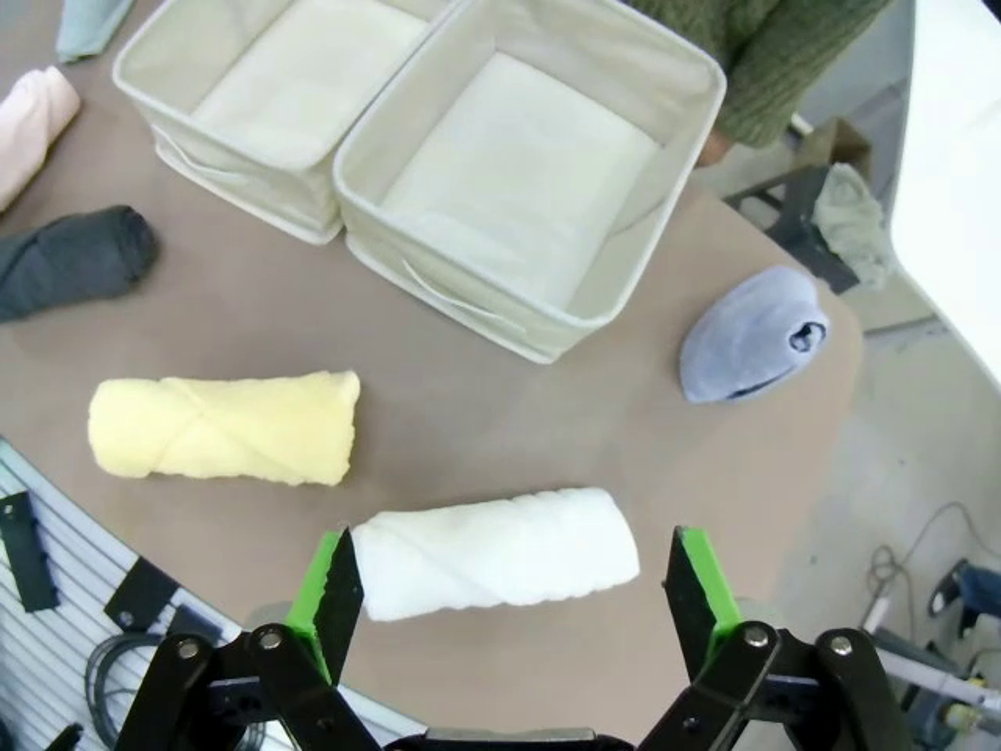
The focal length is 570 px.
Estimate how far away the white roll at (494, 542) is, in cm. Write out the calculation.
Physical span ≈ 7.7 cm
Endpoints: (490, 503), (502, 603)
Apparent span = √((502 - 490)² + (603 - 503)²) = 101 px
Distance = focal length · physical span / apparent span = 570 · 7.7 / 101 = 43.5 cm
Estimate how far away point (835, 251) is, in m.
1.119
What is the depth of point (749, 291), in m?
0.490
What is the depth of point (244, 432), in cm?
38.1
